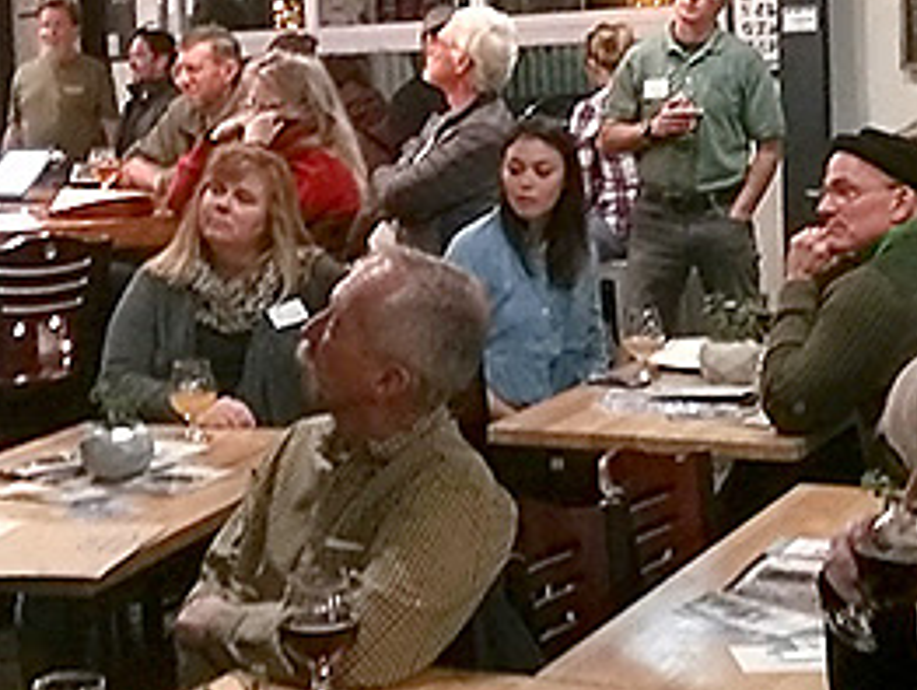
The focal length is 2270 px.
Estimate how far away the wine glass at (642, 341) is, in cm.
578.1
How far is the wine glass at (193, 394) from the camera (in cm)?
455.9
